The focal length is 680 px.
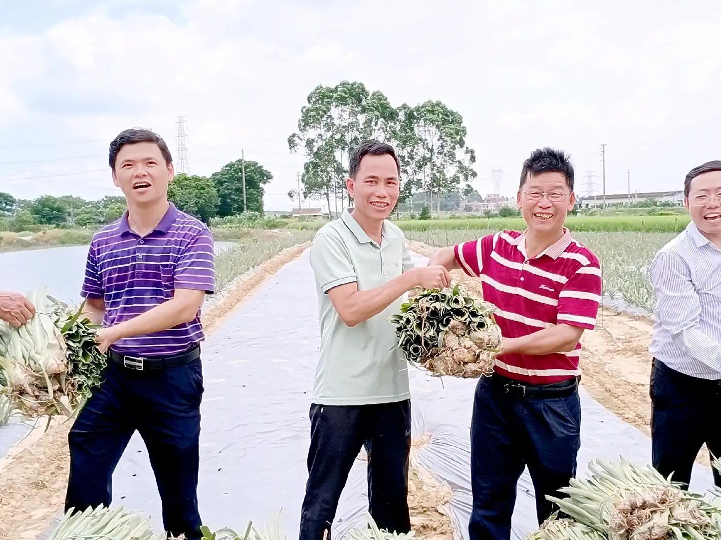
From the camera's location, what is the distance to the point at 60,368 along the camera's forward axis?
2.29 m

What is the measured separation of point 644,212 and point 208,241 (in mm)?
52545

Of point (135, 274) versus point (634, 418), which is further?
point (634, 418)

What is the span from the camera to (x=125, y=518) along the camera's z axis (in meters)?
2.16

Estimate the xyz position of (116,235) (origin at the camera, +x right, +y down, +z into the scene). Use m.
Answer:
(-1.02, -0.14, 2.92)

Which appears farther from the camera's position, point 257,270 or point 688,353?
point 257,270

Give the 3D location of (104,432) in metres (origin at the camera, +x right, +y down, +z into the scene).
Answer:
(-1.04, 0.66, 2.83)

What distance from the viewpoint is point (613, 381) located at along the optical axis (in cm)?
647

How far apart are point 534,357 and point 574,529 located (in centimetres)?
70

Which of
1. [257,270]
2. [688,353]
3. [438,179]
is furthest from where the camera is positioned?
[438,179]

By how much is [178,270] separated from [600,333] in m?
7.30

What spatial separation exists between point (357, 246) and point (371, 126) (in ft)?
176

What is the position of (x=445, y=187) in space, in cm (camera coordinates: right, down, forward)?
(738, -706, 5868)

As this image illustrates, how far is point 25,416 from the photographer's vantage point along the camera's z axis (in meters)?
2.24

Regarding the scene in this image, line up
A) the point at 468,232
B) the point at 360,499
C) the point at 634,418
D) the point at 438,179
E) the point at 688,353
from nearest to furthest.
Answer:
the point at 688,353 → the point at 360,499 → the point at 634,418 → the point at 468,232 → the point at 438,179

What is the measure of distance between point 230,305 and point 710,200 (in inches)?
395

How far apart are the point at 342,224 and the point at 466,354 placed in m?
0.82

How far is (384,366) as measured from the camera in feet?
8.94

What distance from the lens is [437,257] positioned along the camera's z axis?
2.83 meters

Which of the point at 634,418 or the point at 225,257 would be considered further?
the point at 225,257

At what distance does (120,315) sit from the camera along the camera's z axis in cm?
284

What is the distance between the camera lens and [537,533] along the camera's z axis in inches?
90.9

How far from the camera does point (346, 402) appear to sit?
2.69 metres
